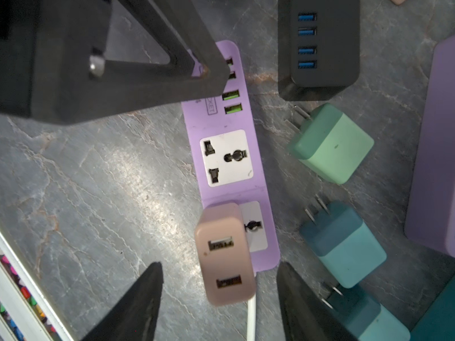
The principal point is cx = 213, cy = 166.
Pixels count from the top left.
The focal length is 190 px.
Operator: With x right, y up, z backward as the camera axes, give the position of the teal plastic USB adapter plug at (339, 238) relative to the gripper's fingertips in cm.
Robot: (9.0, 0.0, -4.6)
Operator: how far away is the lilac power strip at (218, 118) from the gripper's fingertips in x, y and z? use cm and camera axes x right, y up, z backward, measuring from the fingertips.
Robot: (0.1, 8.1, -4.5)
